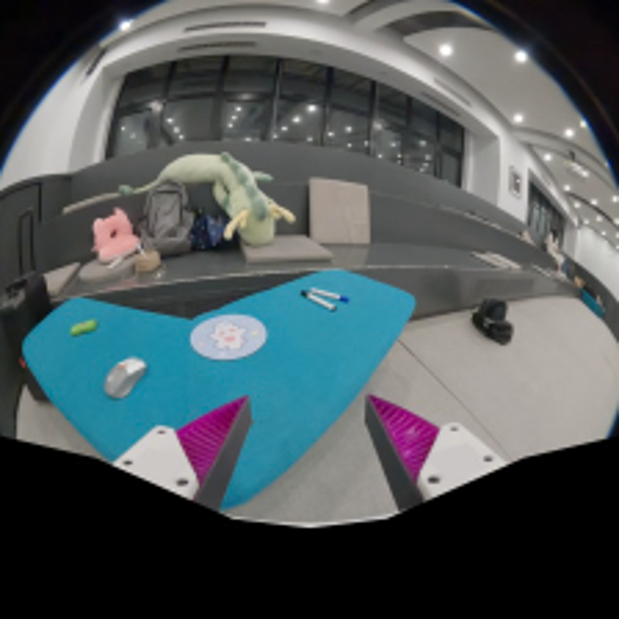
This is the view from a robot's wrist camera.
Which has more distance from the camera: the spot at pixel 371,473 or the teal mat at 167,388?
=> spot at pixel 371,473
Give a pixel on the table, and its distance along the optical axis in millimeters.
=> 330,371, 520 millimetres
Locate a small grey mouse with one point.
=> 125,371
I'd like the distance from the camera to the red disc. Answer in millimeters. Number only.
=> Red disc not found.
